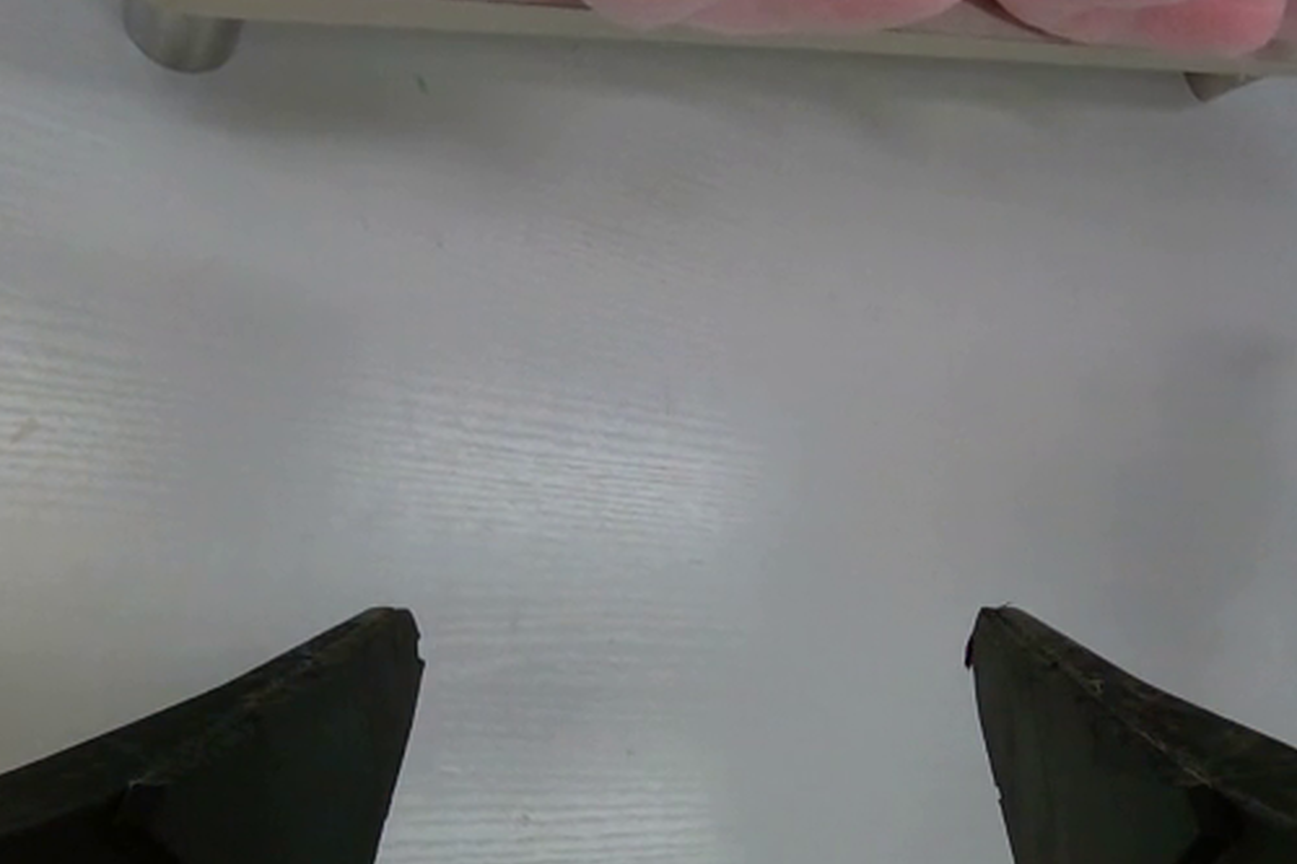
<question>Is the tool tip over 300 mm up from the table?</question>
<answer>no</answer>
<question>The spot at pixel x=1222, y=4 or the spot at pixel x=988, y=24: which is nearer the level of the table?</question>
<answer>spot at pixel x=988, y=24</answer>
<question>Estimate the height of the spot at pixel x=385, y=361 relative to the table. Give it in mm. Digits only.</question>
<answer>0</answer>
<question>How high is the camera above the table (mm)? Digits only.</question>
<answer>279</answer>
